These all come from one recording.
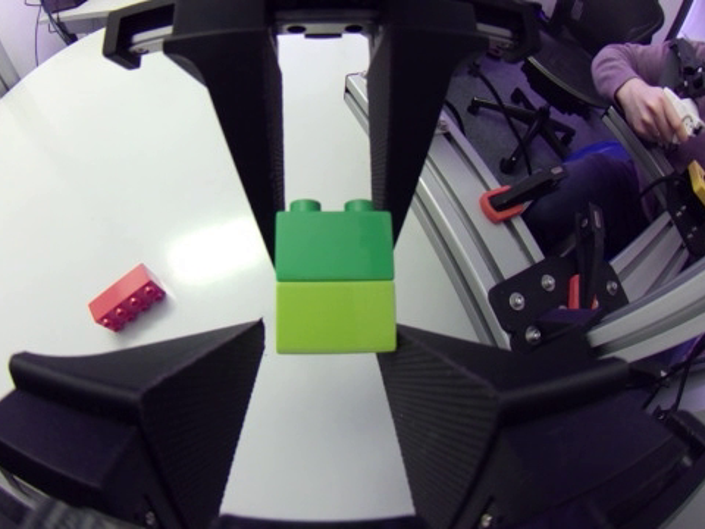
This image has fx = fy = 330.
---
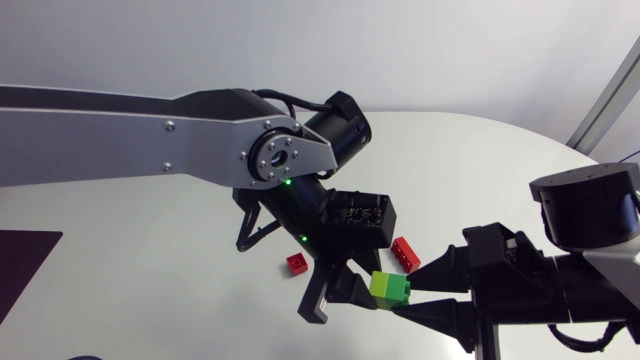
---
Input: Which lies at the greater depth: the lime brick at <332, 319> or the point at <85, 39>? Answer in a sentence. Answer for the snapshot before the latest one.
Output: The point at <85, 39>, it's more distant.
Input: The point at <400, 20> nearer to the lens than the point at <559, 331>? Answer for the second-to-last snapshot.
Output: yes
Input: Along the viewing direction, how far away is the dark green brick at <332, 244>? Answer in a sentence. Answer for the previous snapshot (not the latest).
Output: It's roughly 8.8 centimeters from the lens.
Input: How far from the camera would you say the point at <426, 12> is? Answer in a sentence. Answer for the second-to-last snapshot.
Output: It's 7.6 centimeters away.
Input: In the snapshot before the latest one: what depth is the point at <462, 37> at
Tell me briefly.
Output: Roughly 7.6 centimeters.
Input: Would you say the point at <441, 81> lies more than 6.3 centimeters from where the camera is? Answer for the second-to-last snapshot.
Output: yes
